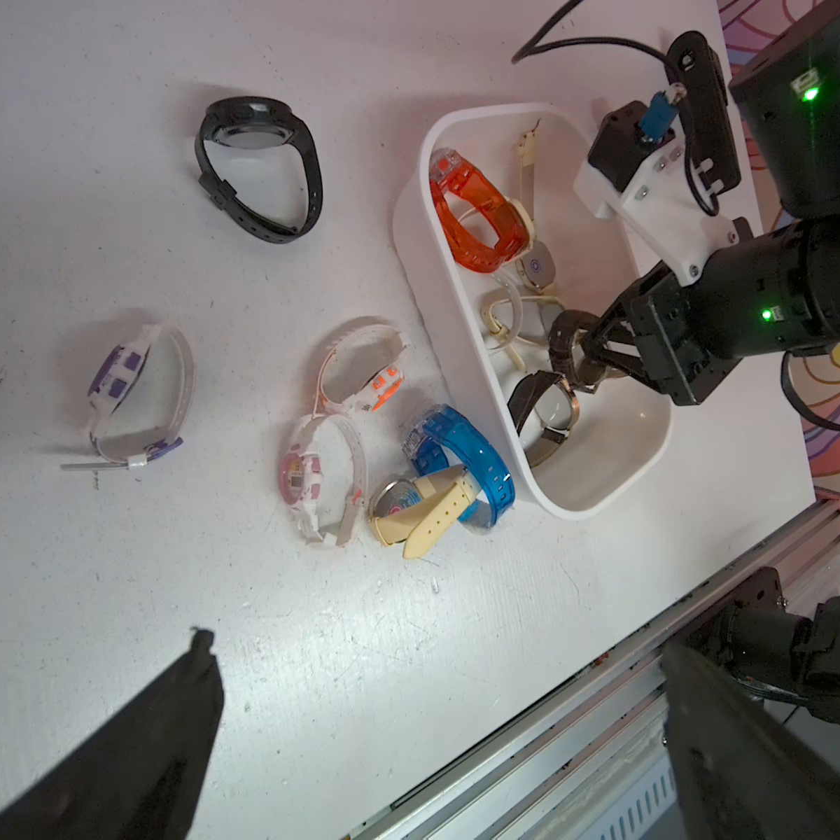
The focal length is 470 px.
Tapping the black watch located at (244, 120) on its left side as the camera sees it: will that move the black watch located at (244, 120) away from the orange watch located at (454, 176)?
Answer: No
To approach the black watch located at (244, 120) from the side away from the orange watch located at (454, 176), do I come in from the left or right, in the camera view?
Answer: Left
